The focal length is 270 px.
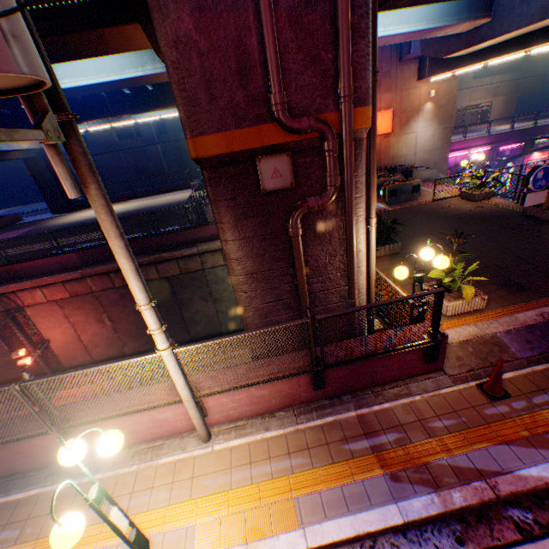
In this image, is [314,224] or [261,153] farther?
[314,224]

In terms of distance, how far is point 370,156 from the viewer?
5520 mm

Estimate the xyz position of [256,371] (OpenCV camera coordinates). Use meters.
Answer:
(-0.32, 1.69, 4.77)

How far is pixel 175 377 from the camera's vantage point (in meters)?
4.41

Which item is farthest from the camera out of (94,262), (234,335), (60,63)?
(94,262)

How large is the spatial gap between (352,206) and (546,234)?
9568 millimetres

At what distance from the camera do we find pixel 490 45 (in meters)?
14.1

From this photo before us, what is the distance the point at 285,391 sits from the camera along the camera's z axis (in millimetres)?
5352

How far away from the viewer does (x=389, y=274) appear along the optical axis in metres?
9.12

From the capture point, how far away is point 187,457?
5043mm

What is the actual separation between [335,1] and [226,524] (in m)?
7.70

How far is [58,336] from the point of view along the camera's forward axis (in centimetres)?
1587

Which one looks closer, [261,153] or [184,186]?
[261,153]

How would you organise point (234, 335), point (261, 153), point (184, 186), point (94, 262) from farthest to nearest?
1. point (184, 186)
2. point (94, 262)
3. point (261, 153)
4. point (234, 335)

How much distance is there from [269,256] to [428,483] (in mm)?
4530

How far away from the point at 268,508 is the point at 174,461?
6.36ft

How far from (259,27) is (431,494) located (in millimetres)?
7255

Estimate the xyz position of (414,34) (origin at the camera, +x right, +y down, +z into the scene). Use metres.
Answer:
(6.57, -11.23, 12.85)

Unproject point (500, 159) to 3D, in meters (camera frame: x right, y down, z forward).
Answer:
(21.58, -10.93, 26.20)

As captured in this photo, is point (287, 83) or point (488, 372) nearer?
point (287, 83)

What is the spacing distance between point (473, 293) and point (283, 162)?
229 inches

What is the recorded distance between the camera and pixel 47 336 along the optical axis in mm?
15758

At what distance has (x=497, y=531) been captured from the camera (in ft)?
12.2
